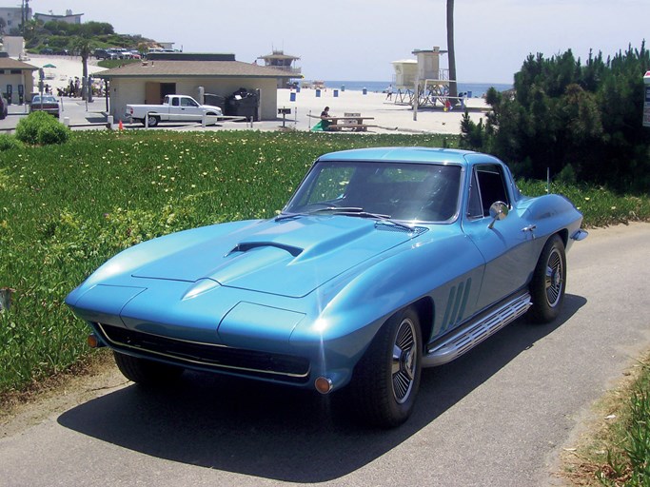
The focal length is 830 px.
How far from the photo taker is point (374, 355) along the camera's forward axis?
4328 mm

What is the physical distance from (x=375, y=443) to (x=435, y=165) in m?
2.34

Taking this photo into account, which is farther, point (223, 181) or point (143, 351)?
point (223, 181)

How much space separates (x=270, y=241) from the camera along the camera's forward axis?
498 cm

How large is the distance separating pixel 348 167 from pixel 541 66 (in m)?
11.7

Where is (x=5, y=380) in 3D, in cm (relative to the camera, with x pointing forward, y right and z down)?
(502, -193, 83)

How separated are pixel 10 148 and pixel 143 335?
1587 cm

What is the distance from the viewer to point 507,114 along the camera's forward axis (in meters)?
15.8

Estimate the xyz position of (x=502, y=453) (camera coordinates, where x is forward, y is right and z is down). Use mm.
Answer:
(4359, 929, 1101)

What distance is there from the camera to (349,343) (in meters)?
4.09

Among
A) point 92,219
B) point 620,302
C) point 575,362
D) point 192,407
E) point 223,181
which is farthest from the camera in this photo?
point 223,181

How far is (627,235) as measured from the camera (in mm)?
11609

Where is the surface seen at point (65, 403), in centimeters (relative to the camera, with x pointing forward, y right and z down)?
(504, -158, 97)

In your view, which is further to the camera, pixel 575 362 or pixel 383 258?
pixel 575 362

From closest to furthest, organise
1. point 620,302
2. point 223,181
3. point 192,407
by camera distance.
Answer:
point 192,407
point 620,302
point 223,181

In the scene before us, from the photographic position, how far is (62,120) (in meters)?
39.3

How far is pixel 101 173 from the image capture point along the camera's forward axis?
45.5 ft

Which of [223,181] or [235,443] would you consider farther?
[223,181]

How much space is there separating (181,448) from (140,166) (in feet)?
37.0

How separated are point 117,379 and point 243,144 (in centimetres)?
1587

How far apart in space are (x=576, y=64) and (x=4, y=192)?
36.3 feet

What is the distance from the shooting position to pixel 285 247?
16.0ft

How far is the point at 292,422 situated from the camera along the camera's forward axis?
4.71m
